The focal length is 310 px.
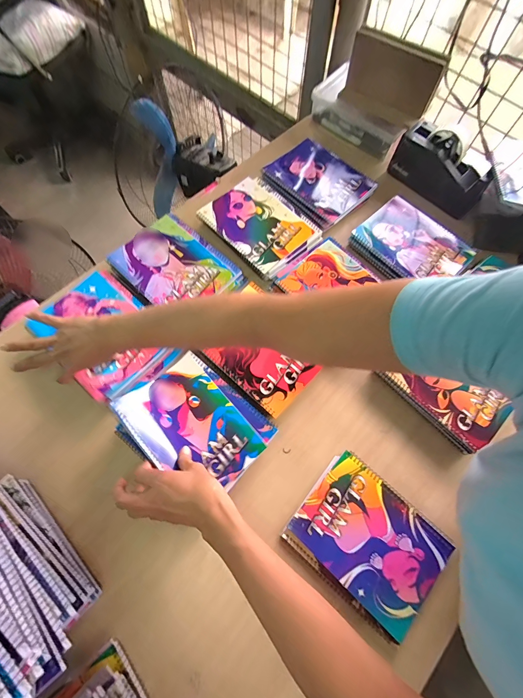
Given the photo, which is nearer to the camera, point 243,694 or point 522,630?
point 522,630

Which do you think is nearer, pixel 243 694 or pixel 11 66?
pixel 243 694

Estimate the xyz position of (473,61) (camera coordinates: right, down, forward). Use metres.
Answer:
(0.471, -0.638, 0.687)

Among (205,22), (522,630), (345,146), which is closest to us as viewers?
(522,630)

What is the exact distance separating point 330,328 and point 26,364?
43.5cm

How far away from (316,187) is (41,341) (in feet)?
1.979

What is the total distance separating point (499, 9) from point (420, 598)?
104.3cm

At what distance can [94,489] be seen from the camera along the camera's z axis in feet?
1.531

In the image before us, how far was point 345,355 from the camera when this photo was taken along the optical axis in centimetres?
27.1

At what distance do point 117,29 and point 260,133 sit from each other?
3.140 feet

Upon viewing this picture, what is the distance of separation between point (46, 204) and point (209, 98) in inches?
45.69

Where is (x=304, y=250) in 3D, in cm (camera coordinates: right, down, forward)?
(8.8, -20.0, 62.9)

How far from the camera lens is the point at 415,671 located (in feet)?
1.290

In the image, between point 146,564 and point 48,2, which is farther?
point 48,2

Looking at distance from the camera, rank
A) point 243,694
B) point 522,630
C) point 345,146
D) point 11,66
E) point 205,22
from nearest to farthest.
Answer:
1. point 522,630
2. point 243,694
3. point 345,146
4. point 205,22
5. point 11,66

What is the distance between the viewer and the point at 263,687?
412 mm

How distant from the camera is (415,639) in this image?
415 mm

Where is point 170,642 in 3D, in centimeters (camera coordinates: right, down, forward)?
(-12.4, 40.0, 42.2)

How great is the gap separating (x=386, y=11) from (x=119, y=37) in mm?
1412

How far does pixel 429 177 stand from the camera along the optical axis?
0.702 meters

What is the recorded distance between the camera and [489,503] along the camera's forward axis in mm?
236

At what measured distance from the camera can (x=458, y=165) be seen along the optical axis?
0.665 m

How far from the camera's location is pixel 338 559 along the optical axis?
440 mm
